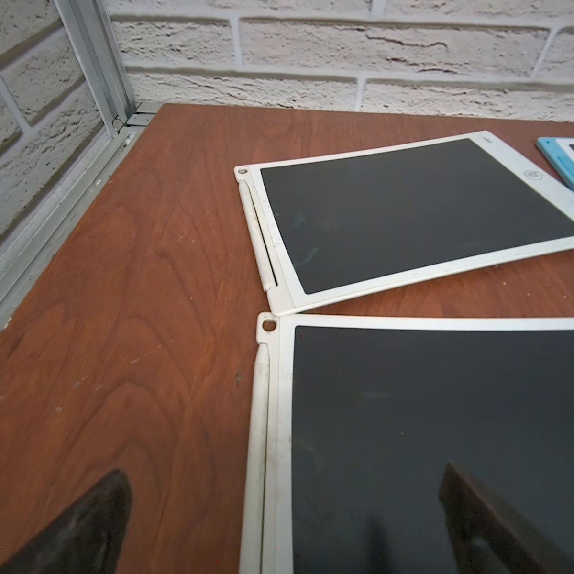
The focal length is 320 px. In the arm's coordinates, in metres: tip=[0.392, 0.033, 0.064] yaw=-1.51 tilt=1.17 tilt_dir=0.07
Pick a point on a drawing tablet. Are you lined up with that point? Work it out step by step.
Drawing tablet: at (365, 222)
Going straight down, the gripper lands at: (291, 511)
Offset right in the image: about 0.055 m
Offset up in the image: about 0.170 m
Image right, in the arm's axes = (cos(yaw), sin(yaw)) = (cos(-1.51), sin(-1.51)) = (0.061, -0.998)
Image up, in the arm's axes = (-sin(yaw), cos(yaw)) = (0.998, 0.061)
Move = offset right * image right + offset up * image up = 0.055 * (0.061, -0.998) + 0.170 * (0.998, 0.061) = (0.173, -0.045) m
Target = tip + move = (0.392, 0.033) + (0.173, -0.045) = (0.565, -0.012) m
Length of the move = sqrt(0.173^2 + (-0.045)^2) = 0.179 m
Lined up (within 0.02 m)? 0.179 >= 0.02, so no
